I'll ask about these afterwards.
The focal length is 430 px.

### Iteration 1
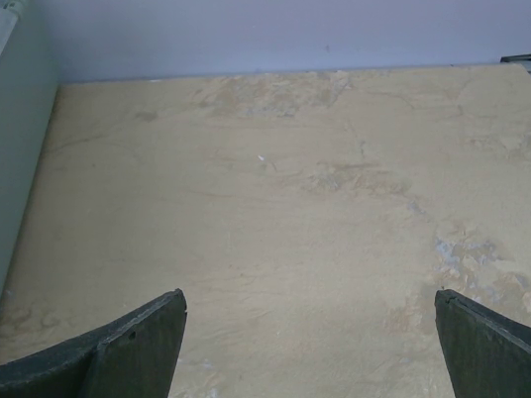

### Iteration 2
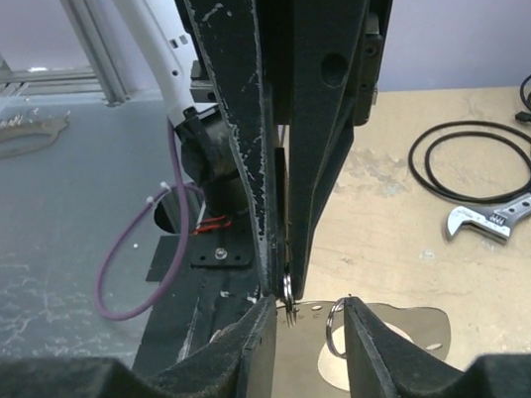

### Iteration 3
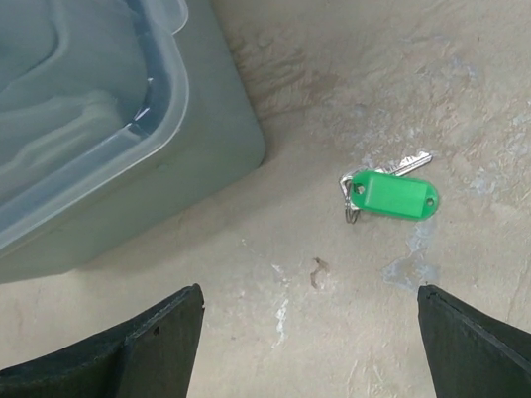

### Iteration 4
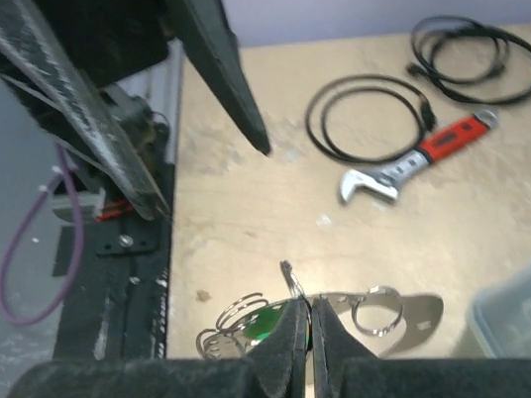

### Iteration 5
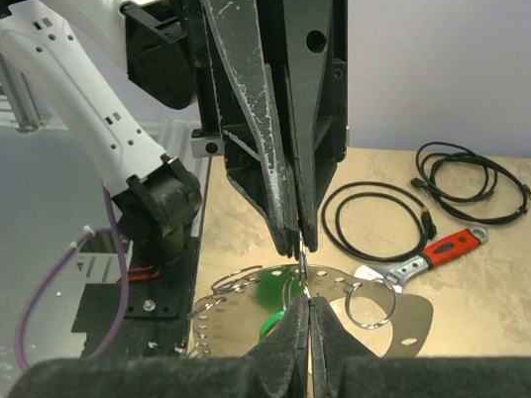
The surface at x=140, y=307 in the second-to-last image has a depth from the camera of 474mm.
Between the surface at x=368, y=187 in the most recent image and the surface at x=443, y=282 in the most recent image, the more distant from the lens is the surface at x=368, y=187 in the most recent image.
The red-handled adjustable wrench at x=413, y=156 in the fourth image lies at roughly 536mm from the camera.
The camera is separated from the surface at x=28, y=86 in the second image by 883mm.
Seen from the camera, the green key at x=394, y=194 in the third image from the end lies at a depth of 228mm.
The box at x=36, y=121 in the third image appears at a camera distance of 164mm.
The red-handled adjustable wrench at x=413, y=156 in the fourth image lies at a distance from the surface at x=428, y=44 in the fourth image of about 241mm.
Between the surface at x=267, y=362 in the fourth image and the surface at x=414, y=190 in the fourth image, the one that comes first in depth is the surface at x=267, y=362 in the fourth image.
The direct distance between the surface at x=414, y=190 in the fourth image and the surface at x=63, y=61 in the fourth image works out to 460mm.
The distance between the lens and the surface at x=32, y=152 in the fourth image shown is 615mm.
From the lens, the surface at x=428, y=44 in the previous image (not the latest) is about 667mm away.
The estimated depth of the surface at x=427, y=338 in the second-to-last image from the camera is 417mm.
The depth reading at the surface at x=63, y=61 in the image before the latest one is 130mm.
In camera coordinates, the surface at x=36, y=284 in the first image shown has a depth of 306mm.
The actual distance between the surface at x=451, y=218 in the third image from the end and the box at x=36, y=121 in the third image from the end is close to 191mm.
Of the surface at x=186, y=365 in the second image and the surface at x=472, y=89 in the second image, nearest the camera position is the surface at x=186, y=365 in the second image.
